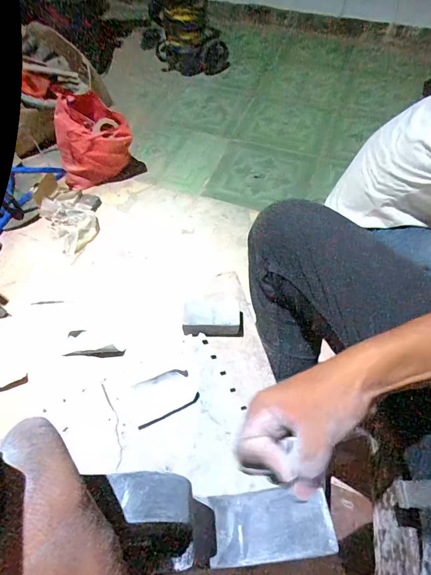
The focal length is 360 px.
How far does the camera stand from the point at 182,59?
1876 mm

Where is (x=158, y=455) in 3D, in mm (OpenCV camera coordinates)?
(-78, 229, 489)

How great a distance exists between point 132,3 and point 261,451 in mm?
2153

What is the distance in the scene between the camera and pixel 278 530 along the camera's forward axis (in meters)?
0.252

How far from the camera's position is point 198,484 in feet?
1.537

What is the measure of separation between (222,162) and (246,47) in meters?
0.720

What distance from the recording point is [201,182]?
1.369 meters

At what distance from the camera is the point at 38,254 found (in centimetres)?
116.6

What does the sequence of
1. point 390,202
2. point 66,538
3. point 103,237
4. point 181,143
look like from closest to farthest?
point 66,538, point 390,202, point 103,237, point 181,143

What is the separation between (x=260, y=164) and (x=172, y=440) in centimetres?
116.0

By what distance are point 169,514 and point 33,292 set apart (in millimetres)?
1066

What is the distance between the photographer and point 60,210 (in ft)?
3.956

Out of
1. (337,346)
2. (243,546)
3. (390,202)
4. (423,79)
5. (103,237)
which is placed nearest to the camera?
(243,546)

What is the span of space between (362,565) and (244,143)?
4.484ft

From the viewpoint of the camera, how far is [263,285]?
526 millimetres

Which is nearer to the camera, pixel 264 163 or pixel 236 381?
pixel 236 381

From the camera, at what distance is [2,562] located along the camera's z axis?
0.422 feet

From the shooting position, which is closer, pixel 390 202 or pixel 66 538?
pixel 66 538

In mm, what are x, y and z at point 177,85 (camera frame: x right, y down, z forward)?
(-171, -905, 1606)

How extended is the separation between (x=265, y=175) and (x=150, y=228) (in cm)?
49.3

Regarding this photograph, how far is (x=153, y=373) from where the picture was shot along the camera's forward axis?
547 mm

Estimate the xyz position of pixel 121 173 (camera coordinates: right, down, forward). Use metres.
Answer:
(-0.357, -0.431, 1.356)
